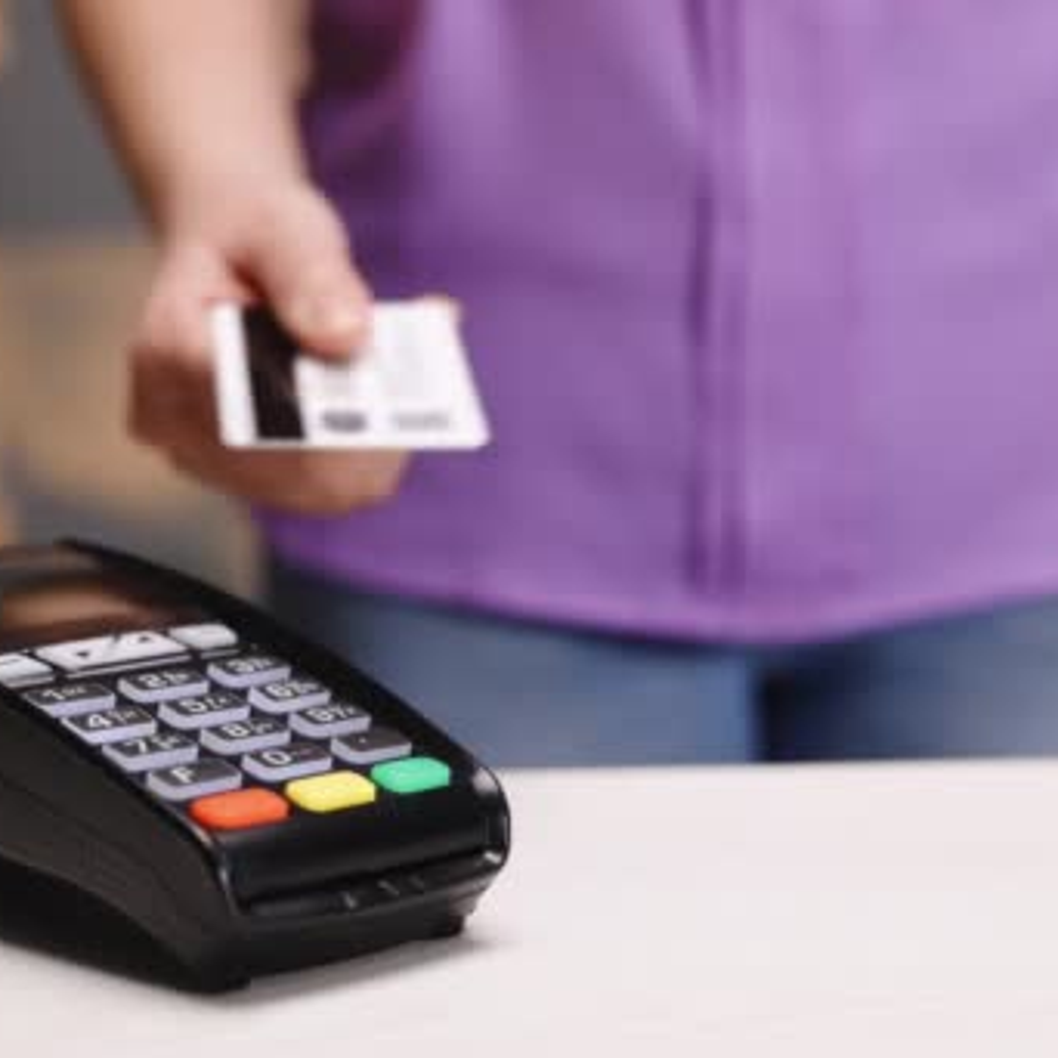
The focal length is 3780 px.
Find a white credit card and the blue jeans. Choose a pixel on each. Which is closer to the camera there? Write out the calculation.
White credit card: pixel (348, 391), depth ≈ 113.9 cm
Blue jeans: pixel (768, 688), depth ≈ 134.6 cm
Depths: 113.9 < 134.6
Closer: white credit card
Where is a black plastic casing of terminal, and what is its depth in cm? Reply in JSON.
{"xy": [78, 802], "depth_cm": 85.9}
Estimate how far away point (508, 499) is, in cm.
132.6
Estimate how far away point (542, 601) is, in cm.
131.4
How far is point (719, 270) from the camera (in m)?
1.293
